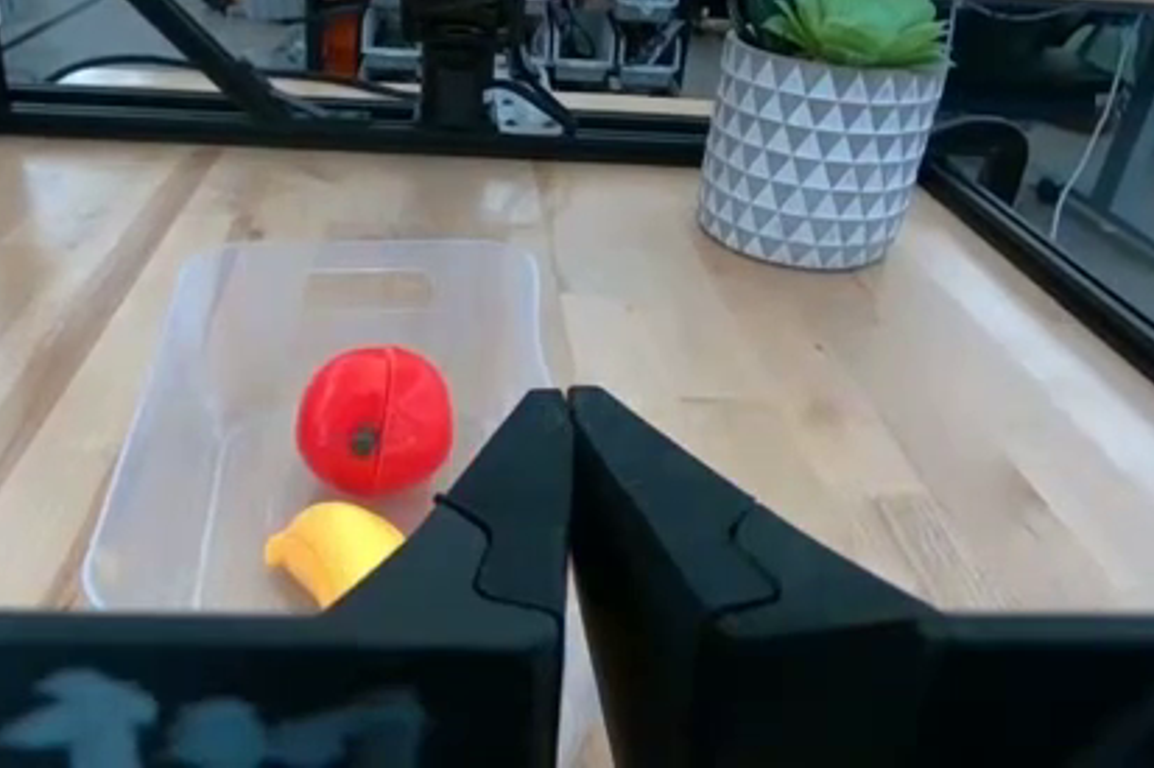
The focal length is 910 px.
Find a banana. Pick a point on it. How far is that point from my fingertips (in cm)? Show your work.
Where the fingertips would meet: pixel (562, 426), depth ≈ 10.9 cm
Banana: pixel (336, 543), depth ≈ 29.1 cm
Ahead = object depth - fingertip depth = 29.1 - 10.9 = 18.2 cm
Right of the fingertips ≈ -5.5 cm
Down from the fingertips ≈ 6.9 cm
Total distance = √(ahead² + right² + down²) = √(18.2² + (-5.5)² + 6.9²) = 20.2 cm
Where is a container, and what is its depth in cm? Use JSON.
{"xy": [169, 504], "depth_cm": 34.7}
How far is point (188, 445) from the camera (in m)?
0.379
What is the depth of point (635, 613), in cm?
7.4
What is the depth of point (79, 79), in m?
0.768
